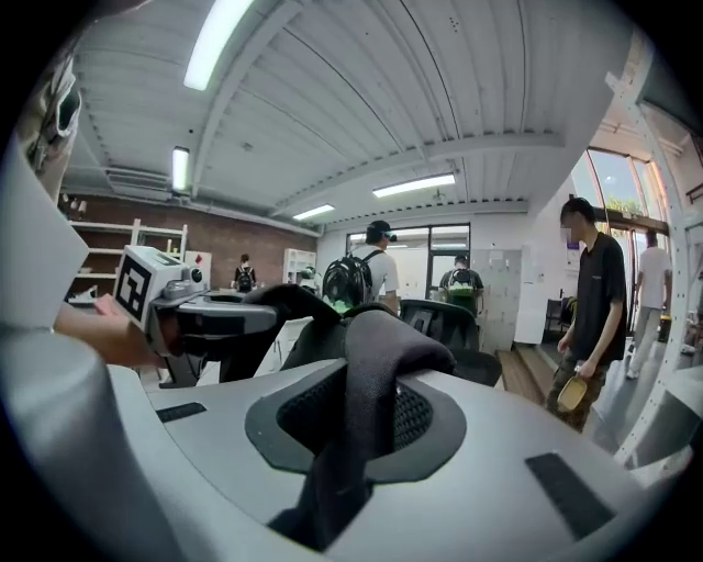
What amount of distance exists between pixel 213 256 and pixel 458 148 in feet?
16.876

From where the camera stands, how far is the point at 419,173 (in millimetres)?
2362

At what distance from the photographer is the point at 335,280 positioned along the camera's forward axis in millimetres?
1070

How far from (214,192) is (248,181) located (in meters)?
1.061

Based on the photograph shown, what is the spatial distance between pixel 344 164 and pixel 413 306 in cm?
258.0

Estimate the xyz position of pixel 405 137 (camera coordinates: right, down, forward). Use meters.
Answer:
(0.586, -1.739, 1.633)

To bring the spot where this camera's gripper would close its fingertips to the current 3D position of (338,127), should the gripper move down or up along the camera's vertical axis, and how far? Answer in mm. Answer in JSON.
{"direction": "up", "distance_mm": 1855}

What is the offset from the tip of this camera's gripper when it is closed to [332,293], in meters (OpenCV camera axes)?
(-0.161, 0.040, 0.970)

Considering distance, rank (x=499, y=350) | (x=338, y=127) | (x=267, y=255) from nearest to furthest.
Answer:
(x=338, y=127)
(x=499, y=350)
(x=267, y=255)

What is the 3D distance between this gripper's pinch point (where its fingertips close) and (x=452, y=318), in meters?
0.526

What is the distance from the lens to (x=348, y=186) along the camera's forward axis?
256.7cm

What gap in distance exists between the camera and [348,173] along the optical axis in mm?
2422

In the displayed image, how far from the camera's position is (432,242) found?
12.598 ft

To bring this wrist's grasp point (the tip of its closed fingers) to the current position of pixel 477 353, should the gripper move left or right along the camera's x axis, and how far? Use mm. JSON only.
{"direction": "right", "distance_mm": 374}

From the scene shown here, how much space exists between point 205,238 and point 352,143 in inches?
154.65

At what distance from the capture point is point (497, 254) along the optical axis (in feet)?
8.037

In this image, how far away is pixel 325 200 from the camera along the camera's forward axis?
368.4cm

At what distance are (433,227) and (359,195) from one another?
1948mm

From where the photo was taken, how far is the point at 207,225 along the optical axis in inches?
123.94

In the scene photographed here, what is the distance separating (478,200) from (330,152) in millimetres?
3006

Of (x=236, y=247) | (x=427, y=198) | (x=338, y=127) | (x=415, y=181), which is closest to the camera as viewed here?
(x=338, y=127)

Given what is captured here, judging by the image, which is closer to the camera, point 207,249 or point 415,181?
point 415,181

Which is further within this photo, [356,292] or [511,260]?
[511,260]

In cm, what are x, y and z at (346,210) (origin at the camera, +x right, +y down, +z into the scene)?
(-30.7, -186.7, 427.7)

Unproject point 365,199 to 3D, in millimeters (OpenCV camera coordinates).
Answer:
(164, -1815, 3540)

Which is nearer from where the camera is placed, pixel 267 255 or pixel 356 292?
pixel 356 292

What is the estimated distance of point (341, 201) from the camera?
12.166 ft
